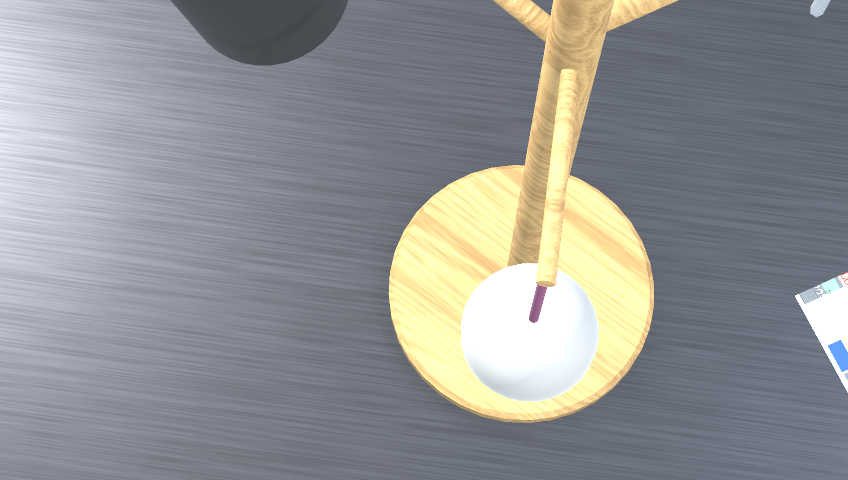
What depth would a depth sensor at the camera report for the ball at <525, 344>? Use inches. 23.0 inches
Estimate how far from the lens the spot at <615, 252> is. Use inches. 33.1 inches
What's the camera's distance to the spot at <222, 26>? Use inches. 23.2 inches
